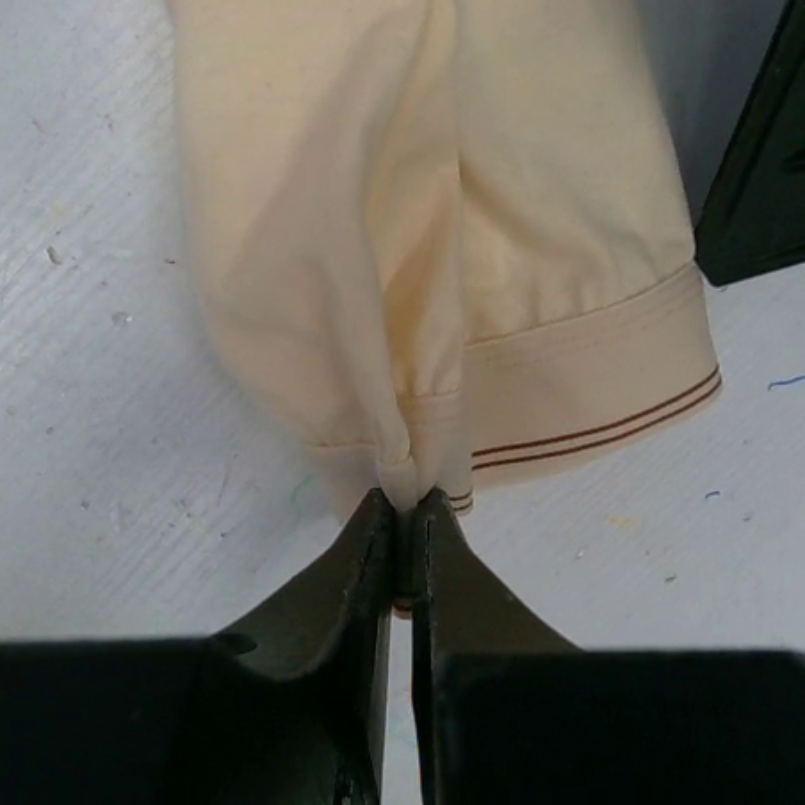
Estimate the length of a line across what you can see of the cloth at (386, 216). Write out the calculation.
Real size ≈ 11.2 cm
Edge pixels: (197, 248), (676, 168)
Apparent size = sqrt((676 - 197)^2 + (248 - 168)^2) = 486 px
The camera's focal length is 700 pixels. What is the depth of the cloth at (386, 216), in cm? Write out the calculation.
Depth = focal length * real size / apparent size = 700 * 11.2 / 486 = 16.1 cm
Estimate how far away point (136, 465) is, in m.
0.168
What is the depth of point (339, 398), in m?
0.161
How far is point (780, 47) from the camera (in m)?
0.126
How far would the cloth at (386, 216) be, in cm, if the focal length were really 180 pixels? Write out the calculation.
Depth = focal length * real size / apparent size = 180 * 11.2 / 486 = 4.1 cm
